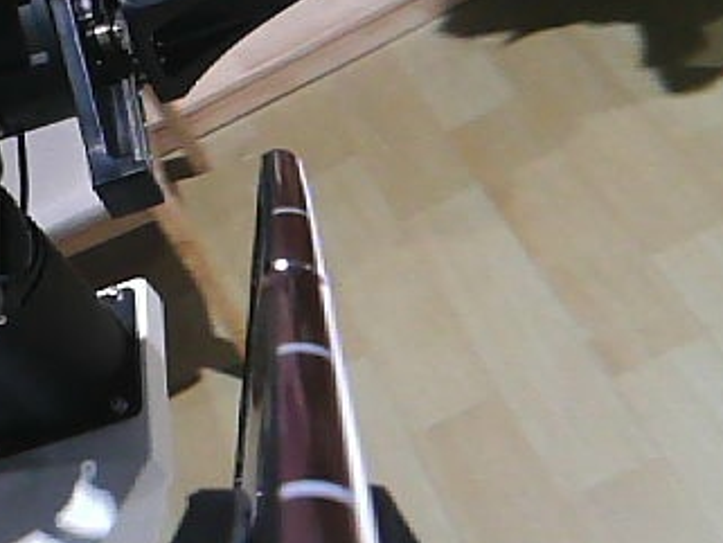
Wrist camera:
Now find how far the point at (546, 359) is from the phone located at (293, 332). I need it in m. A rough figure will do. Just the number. 1.3
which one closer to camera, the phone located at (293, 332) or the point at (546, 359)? phone located at (293, 332)
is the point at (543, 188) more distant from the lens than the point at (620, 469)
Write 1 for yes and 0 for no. 1
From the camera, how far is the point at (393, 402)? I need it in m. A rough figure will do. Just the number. 1.4
